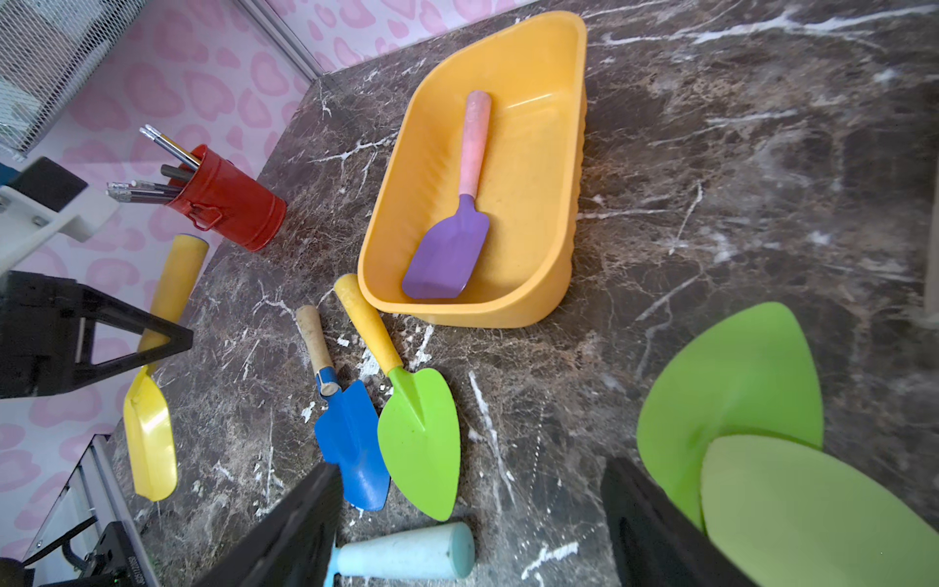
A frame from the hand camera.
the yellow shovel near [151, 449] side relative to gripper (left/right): left
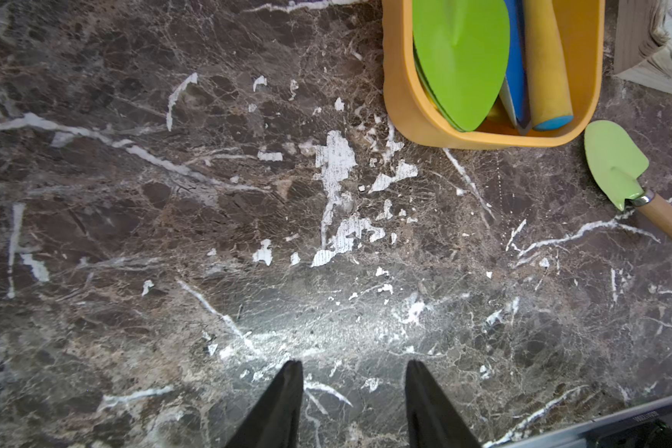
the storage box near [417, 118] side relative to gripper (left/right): right
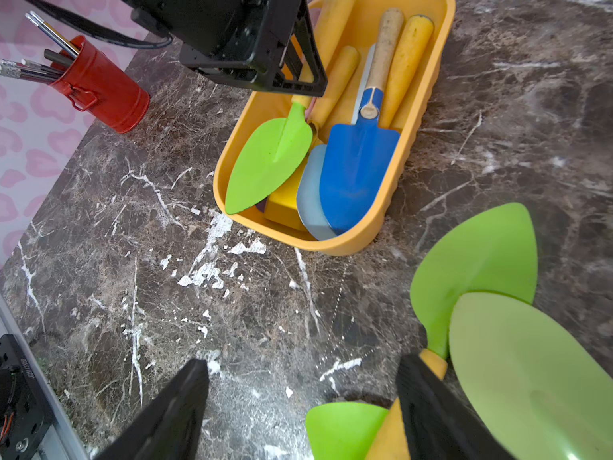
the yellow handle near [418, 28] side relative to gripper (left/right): right
